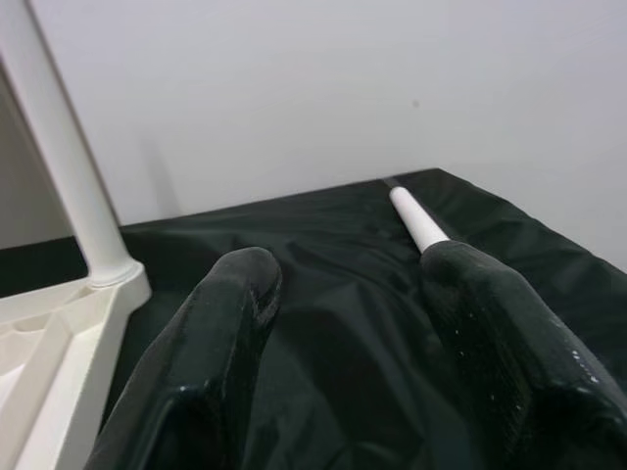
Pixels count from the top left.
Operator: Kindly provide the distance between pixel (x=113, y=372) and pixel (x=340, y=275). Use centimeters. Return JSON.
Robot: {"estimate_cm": 21.4}
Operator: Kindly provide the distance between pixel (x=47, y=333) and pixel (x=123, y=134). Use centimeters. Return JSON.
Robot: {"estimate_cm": 32.1}
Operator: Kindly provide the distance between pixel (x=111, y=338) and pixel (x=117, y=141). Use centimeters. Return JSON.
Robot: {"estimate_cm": 34.4}
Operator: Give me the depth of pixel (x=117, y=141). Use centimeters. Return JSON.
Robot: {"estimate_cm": 56.4}
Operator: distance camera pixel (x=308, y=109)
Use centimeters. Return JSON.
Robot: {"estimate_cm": 58.2}
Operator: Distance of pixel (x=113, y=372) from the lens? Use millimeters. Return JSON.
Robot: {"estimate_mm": 301}
